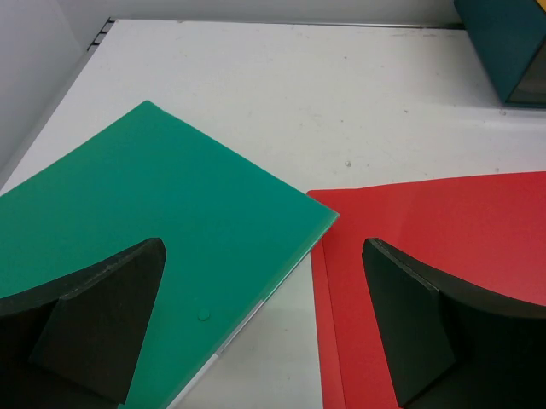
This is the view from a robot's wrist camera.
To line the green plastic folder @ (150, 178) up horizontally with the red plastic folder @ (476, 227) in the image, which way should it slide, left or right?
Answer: Right.
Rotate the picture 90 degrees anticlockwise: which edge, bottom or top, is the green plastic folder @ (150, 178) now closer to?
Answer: Bottom.
